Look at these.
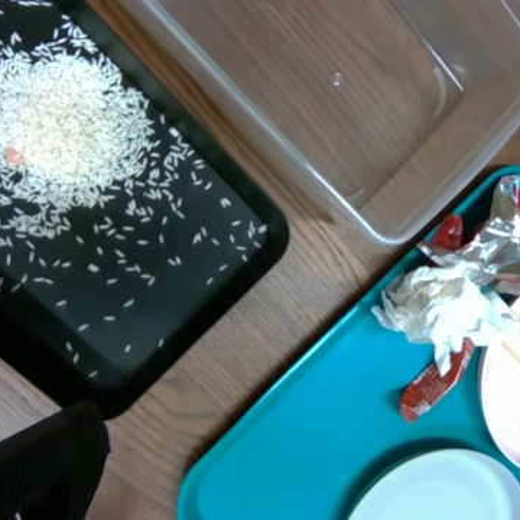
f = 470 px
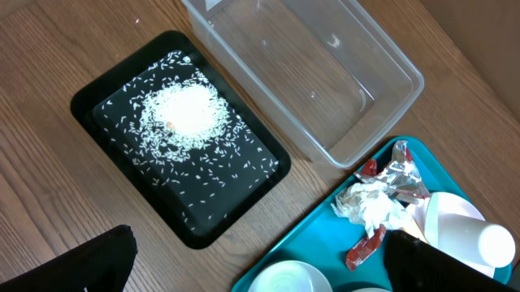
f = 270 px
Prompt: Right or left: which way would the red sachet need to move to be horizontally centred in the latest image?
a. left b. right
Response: a

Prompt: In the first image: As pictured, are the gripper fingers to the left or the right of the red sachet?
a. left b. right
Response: a

